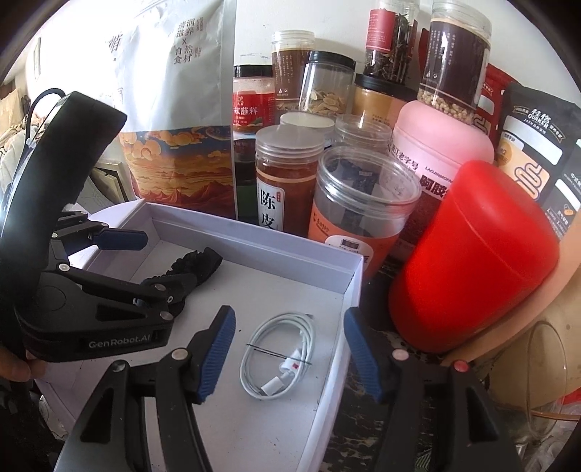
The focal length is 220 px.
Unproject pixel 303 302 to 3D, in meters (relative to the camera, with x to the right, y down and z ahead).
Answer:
(0.013, 0.047, 0.199)

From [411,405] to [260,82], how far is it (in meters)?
0.354

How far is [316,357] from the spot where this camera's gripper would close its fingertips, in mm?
66

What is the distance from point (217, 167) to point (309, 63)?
6.80 inches

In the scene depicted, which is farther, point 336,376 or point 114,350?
point 336,376

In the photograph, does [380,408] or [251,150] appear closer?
[380,408]

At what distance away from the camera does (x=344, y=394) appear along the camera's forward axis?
150 mm

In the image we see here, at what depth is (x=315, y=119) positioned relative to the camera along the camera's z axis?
0.208 meters

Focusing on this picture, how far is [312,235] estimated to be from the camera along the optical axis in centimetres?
19.7

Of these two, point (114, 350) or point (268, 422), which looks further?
point (268, 422)

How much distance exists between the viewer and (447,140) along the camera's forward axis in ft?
0.423

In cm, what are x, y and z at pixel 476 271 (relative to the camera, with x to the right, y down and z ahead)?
(11.3, 1.2, 9.9)

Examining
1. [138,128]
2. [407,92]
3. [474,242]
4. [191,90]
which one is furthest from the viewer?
[407,92]

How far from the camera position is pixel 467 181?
0.331 feet

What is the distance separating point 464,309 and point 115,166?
96.3 centimetres

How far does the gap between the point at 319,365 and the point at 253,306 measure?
0.252 ft

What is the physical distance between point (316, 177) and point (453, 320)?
156 millimetres

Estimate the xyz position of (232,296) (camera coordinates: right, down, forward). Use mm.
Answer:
(-52, 42, 199)

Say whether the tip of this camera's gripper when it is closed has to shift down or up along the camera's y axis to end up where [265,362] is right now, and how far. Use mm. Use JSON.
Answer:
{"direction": "down", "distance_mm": 52}

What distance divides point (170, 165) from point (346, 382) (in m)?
0.241

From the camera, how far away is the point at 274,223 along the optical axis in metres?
0.214

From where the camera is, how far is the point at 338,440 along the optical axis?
12.3 centimetres

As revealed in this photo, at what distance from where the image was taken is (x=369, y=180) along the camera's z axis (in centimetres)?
15.1

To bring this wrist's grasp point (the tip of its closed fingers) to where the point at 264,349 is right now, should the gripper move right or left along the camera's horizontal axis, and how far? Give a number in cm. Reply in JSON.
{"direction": "left", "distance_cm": 2.1}

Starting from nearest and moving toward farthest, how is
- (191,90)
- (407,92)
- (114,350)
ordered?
1. (114,350)
2. (191,90)
3. (407,92)

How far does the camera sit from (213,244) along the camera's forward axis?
0.694 ft

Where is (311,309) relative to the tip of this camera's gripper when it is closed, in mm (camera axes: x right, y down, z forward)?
(19, 16, 65)
